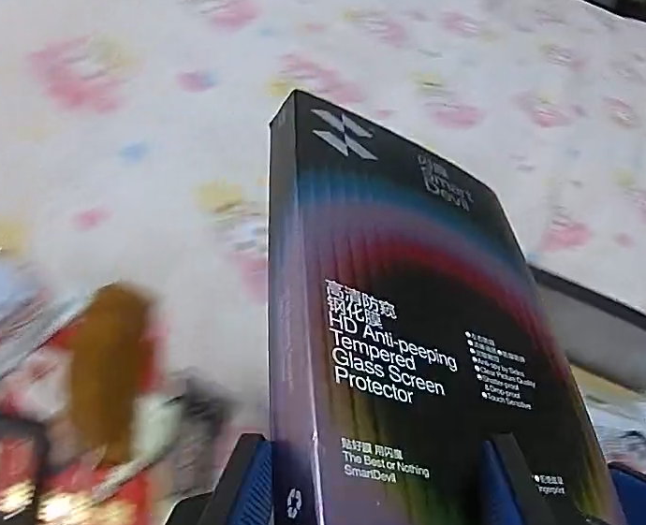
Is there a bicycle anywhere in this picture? No, I don't see a bicycle here.
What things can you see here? I can see a dark box with printed text, a pale surface with a pink cartoon pattern, a blurry brown object, some red items and parts of a black-and-blue gripper.
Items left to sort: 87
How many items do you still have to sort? I still have 87 items left to sort.
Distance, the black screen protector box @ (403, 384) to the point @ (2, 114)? 39.9cm
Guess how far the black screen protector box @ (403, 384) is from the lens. 11.9cm
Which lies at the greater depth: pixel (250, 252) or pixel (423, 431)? pixel (250, 252)
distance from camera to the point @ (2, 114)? 38.4cm
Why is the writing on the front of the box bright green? It's actually white or silvery, not green.
